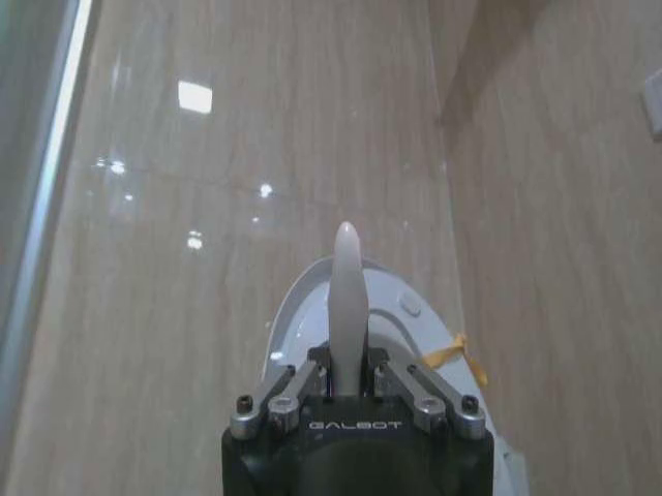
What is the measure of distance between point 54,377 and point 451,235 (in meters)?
1.04

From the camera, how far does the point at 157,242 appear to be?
75.0cm

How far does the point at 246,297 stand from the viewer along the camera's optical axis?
79.0cm

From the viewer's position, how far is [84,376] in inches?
24.75

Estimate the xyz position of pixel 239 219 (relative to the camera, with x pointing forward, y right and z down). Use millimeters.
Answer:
(838, -235, -62)

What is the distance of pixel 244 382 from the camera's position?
0.75m

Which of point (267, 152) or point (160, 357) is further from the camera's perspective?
point (267, 152)

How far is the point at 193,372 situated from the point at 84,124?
50.3cm

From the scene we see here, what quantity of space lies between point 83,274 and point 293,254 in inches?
17.56

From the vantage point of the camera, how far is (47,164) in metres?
0.71

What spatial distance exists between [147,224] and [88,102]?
27.7 cm

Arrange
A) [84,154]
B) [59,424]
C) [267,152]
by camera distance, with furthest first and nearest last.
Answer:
1. [267,152]
2. [84,154]
3. [59,424]

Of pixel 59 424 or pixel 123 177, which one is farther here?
pixel 123 177

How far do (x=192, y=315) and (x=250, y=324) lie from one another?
0.13 meters

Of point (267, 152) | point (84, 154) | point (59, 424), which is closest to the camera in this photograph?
point (59, 424)

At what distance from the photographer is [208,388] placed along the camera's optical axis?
0.70 metres

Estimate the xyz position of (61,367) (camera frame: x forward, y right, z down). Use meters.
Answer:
(0.621, -0.506, 0.160)

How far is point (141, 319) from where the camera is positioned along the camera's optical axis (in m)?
0.69

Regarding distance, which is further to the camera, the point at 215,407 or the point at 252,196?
the point at 252,196

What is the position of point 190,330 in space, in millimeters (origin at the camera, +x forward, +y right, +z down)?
(724, -308, 126)

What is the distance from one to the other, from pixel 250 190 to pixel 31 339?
49.1 cm

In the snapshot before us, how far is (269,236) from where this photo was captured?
2.804 ft

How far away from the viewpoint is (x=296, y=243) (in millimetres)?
875
